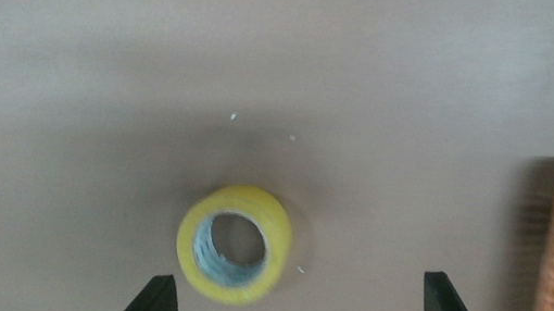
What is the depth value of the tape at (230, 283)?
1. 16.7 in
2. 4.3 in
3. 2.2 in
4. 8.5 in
1
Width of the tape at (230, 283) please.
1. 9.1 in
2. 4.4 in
2
